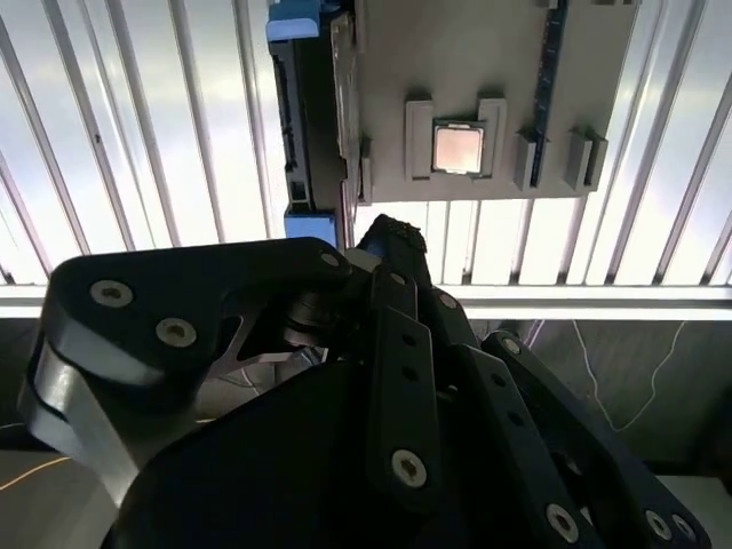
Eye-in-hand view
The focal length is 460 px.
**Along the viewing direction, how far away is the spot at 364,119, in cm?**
30.4 cm

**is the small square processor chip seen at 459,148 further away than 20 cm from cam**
yes

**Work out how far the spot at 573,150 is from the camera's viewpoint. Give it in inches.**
12.0 in

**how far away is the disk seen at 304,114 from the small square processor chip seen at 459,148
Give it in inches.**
6.6 in

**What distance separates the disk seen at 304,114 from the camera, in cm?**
16.4 cm

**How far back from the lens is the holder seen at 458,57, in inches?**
11.2 in

